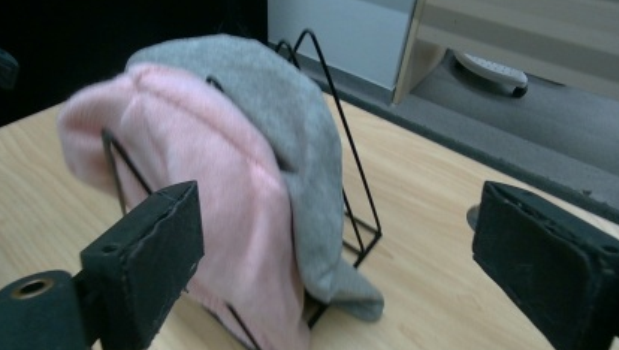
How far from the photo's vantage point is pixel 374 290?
10.05 inches

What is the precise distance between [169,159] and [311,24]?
61.36 inches

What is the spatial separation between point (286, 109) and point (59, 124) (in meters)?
0.114

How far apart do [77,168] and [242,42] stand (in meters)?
0.119

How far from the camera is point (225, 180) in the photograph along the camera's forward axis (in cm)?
15.9

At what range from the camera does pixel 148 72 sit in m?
0.149

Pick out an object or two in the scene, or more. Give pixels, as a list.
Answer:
- pink cap (196,175)

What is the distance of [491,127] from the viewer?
1.412m

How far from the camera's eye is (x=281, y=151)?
18.4 centimetres

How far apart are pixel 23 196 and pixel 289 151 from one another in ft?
1.117

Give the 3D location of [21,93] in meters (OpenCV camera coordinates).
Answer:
(-1.021, -0.289, 1.147)

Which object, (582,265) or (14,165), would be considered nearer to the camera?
(582,265)

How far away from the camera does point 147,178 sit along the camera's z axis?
16.9 cm

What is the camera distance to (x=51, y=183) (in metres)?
0.361

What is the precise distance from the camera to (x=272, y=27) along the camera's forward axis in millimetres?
1703

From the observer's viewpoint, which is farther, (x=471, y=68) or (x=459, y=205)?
(x=471, y=68)

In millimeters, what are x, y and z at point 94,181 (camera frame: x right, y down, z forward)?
(-122, 4, 183)

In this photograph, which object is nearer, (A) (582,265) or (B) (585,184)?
(A) (582,265)
